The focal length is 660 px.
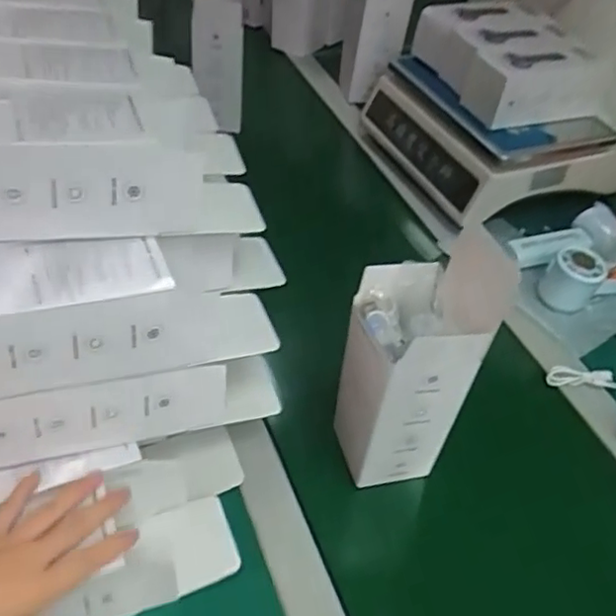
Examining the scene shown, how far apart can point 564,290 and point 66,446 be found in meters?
0.573

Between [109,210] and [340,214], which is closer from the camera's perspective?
[109,210]

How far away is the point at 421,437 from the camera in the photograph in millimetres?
557

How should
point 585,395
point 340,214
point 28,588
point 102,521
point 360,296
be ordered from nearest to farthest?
point 28,588, point 102,521, point 360,296, point 585,395, point 340,214

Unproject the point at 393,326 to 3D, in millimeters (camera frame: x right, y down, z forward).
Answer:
(66, 15, 514)

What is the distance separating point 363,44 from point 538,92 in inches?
13.20

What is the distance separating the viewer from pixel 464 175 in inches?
34.98

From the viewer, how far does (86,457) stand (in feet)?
1.673

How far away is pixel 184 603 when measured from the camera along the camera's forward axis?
19.59 inches

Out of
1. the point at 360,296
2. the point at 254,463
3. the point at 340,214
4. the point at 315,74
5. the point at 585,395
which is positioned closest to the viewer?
the point at 360,296

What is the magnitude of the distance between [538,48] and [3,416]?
2.523ft

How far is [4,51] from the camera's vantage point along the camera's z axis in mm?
532

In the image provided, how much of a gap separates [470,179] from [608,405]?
360 mm

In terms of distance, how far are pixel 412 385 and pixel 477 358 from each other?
5.2cm

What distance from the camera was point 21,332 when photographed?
16.69 inches

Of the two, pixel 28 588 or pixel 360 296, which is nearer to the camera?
pixel 28 588

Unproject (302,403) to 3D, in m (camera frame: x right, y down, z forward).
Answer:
(-0.008, 0.127, 0.874)

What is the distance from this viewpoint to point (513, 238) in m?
0.847

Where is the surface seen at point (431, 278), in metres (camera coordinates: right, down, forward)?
(0.098, -0.023, 0.526)

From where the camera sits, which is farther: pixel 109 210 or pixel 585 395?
pixel 585 395

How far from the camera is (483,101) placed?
86.0cm

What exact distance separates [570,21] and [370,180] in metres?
0.403

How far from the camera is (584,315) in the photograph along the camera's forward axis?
78.4 centimetres
